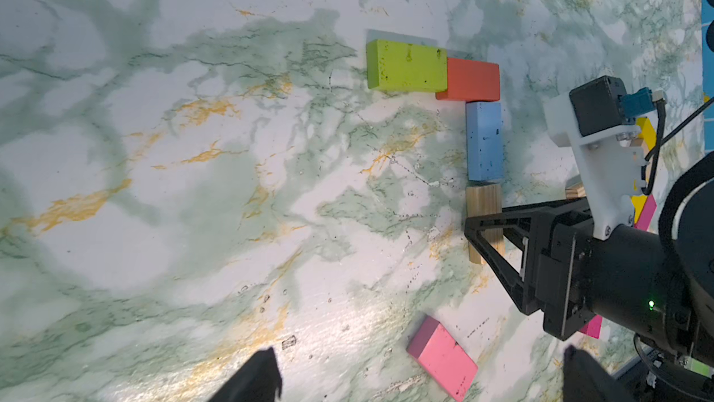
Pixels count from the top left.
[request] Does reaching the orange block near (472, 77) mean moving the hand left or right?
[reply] Right.
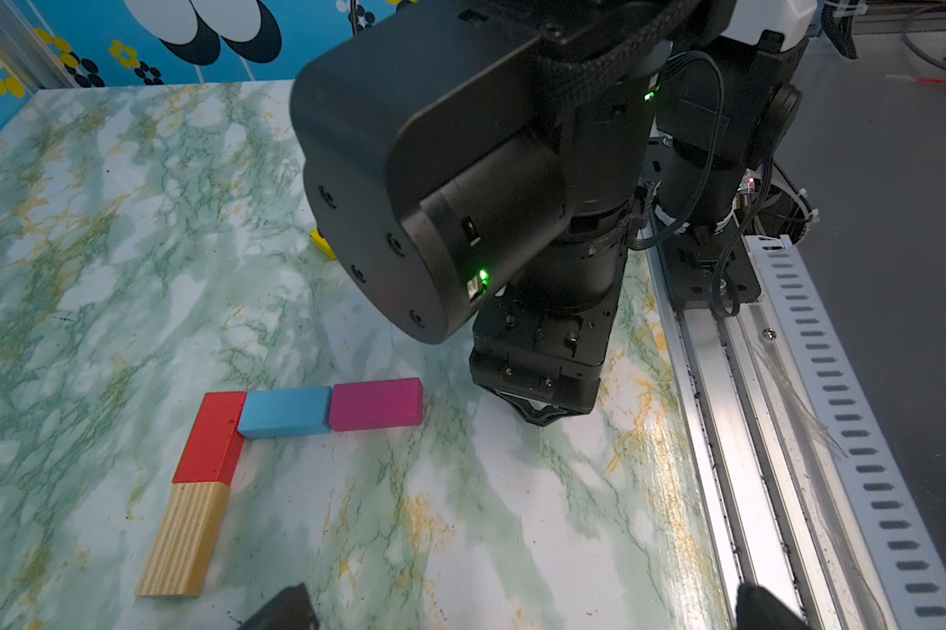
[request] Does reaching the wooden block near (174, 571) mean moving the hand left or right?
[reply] Left.
